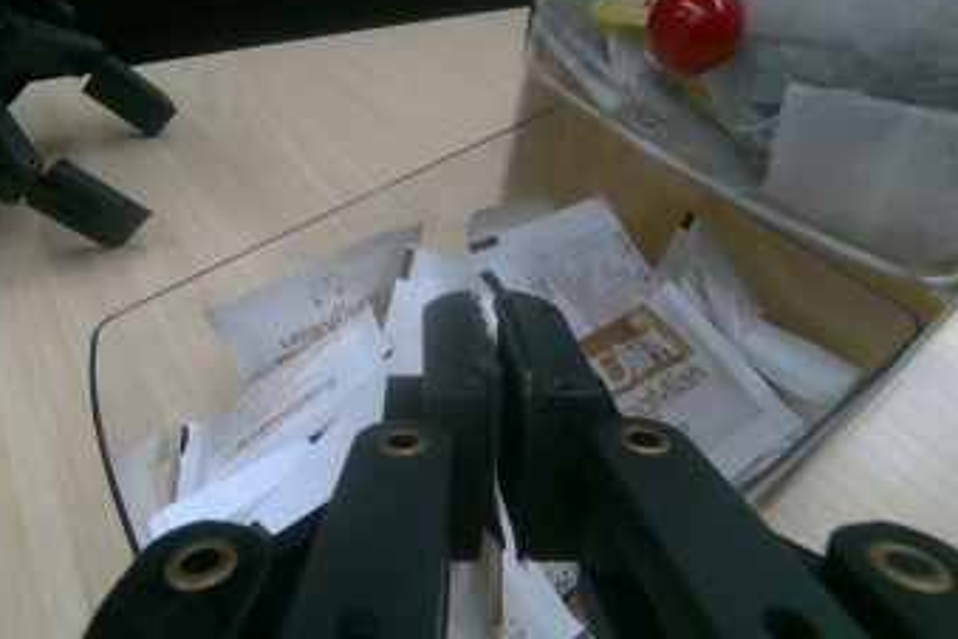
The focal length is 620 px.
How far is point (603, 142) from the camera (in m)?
0.198
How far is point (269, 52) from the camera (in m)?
0.413
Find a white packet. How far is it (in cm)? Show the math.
Pixel: (269, 320)
Endpoints: (226, 346), (399, 262)
Apparent size = sqrt((399 - 226)^2 + (346 - 262)^2) = 192 px
Real size: about 5.6 cm
Depth = focal length * real size / apparent size = 620 * 5.6 / 192 = 18.1 cm
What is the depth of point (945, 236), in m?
0.110
